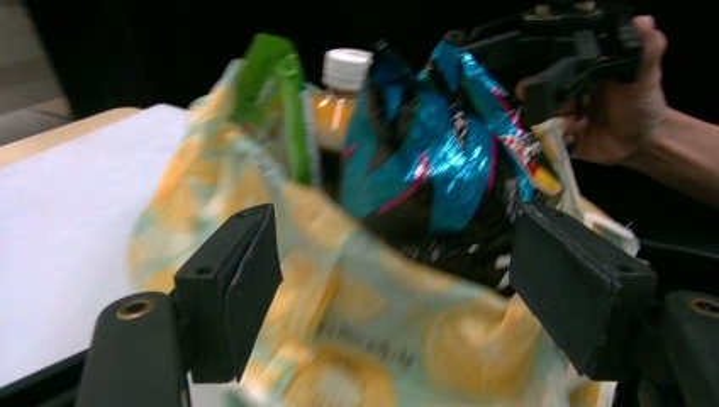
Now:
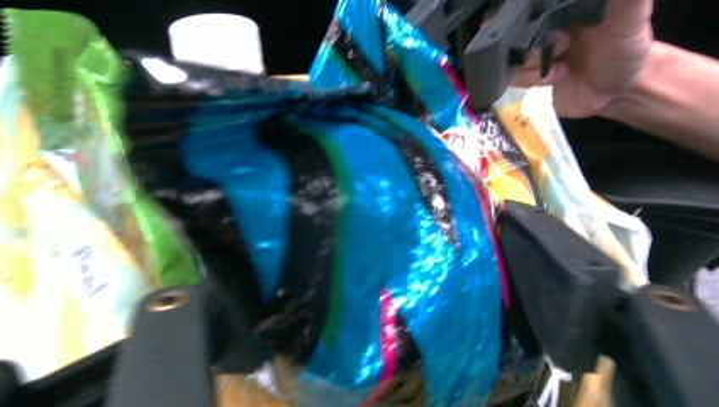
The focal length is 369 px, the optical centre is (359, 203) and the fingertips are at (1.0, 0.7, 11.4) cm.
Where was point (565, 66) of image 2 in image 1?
[587, 118]
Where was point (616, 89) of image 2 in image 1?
[635, 141]
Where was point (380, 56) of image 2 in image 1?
[455, 83]
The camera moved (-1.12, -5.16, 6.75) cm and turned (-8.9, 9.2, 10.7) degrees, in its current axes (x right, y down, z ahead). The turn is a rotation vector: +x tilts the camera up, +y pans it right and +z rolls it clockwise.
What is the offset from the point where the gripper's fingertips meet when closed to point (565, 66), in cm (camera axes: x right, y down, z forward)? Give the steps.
Match in image 1: (587, 118)
Lens distortion: small
Without the rotation = (587, 118) rotated by (8.9, -9.2, -10.7) degrees = (498, 29)
Disparity in x = 498 − 565 = -67 px
Pixels from centre = 498 − 359 = 139 px
Depth = (focal length × move right − pixels from centre × move ahead) ÷ disparity = (369 × (-1.12) − 139 × 6.75) ÷ (-67) = (-413.28 − 938.25) ÷ (-67) = -1351.53 ÷ (-67) = 20.2 cm
Right of the camera = (x − centre x) × depth ÷ focal length = (565 − 359) × 20.2 ÷ 369 = 11.3 cm
Down from the camera = (y − centre y) × depth ÷ focal length = (66 − 203) × 20.2 ÷ 369 = -7.5 cm
From the fingertips = (right, down, depth) − fingertips = (11.3, -7.5, 20.2) − (1.0, 0.7, 11.4) = (10.3, -8.2, 8.8) cm
If I closed now, would that point be between the fingertips? no
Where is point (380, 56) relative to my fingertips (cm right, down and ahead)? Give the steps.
Match in image 1: (455, 83)
Lens distortion: small
Without the rotation = (455, 83) rotated by (8.9, -9.2, -10.7) degrees = (368, 8)
Disparity in y = 8 − 56 = -48 px
Pixels from centre = 8 − 203 = -195 px
Depth = (focal length × move down − pixels from centre × move ahead) ÷ disparity = (369 × (-5.16) − (-195) × 6.75) ÷ (-48) = (-1904.04 − (-1316.25)) ÷ (-48) = -587.79 ÷ (-48) = 12.2 cm
Right of the camera = (x − centre x) × depth ÷ focal length = (380 − 359) × 12.2 ÷ 369 = 0.7 cm
Down from the camera = (y − centre y) × depth ÷ focal length = (56 − 203) × 12.2 ÷ 369 = -4.9 cm
From the fingertips = (right, down, depth) − fingertips = (0.7, -4.9, 12.2) − (1.0, 0.7, 11.4) = (-0.3, -5.6, 0.8) cm
If I closed now, would that point be between the fingertips? no
